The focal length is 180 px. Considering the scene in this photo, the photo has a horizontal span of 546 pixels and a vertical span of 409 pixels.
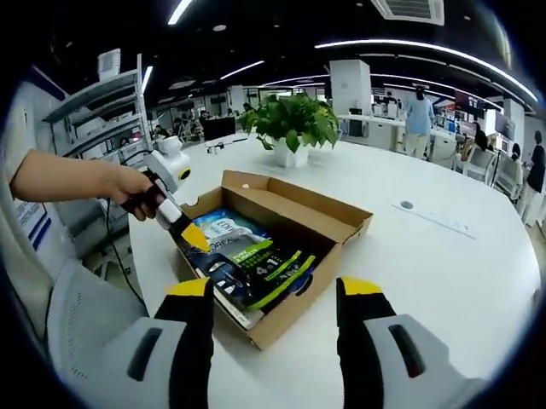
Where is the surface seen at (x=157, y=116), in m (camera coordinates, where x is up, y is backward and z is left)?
(3.106, -5.006, 4.236)

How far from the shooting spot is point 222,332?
0.643ft

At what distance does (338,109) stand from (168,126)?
5.695 meters

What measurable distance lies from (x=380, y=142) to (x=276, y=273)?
3175mm

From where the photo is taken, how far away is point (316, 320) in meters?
0.204

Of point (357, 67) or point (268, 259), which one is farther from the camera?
point (357, 67)

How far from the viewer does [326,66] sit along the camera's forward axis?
4513mm

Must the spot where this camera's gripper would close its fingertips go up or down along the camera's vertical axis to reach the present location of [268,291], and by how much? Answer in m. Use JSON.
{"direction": "down", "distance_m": 0.045}

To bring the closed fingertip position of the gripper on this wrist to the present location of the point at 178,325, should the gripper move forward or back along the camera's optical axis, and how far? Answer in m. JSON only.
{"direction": "back", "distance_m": 0.073}

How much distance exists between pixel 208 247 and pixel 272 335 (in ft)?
0.512

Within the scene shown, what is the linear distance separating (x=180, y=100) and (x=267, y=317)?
23.588 ft

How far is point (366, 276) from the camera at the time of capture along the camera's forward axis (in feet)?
0.826

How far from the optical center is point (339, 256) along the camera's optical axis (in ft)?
0.738

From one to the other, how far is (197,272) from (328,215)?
28.5cm

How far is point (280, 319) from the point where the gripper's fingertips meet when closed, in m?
0.075

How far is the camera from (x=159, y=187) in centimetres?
23.3

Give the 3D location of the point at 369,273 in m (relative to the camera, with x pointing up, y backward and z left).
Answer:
(-0.122, -0.255, -0.161)

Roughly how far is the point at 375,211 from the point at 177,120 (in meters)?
6.406

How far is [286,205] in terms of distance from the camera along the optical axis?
406 mm

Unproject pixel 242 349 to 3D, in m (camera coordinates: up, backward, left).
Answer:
(-0.194, -0.174, 0.041)

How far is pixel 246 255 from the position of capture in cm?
25.0

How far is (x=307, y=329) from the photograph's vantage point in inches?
7.65

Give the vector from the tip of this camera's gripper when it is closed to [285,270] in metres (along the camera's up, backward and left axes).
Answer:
(-0.032, -0.087, -0.003)

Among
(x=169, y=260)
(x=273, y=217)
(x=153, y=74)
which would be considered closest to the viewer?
(x=273, y=217)

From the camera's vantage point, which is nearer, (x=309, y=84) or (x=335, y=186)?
(x=335, y=186)

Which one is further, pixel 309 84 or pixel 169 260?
pixel 309 84

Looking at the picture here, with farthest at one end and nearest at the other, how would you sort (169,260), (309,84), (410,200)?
(309,84) > (410,200) > (169,260)
